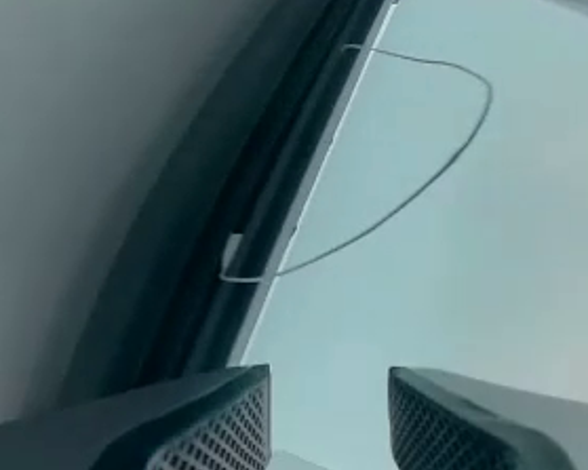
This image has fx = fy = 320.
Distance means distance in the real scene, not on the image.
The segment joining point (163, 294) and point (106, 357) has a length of 63 mm.
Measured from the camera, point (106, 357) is 204 mm away.
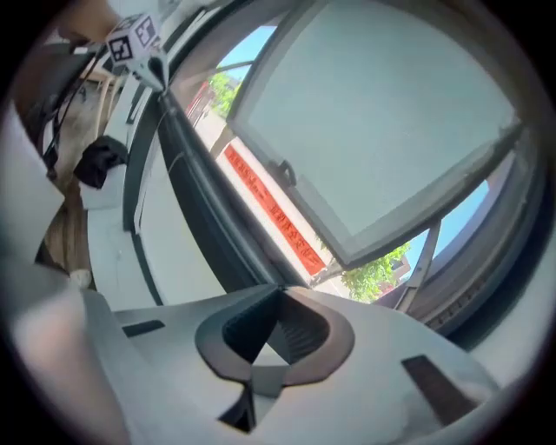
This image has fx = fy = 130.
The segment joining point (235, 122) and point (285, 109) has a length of 284 mm.
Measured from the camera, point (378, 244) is 323 mm away.
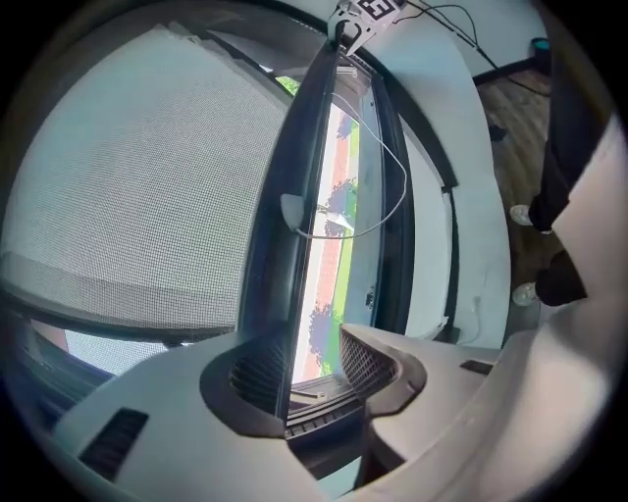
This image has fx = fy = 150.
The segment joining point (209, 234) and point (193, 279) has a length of 107 mm.
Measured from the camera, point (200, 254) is 282 mm away.
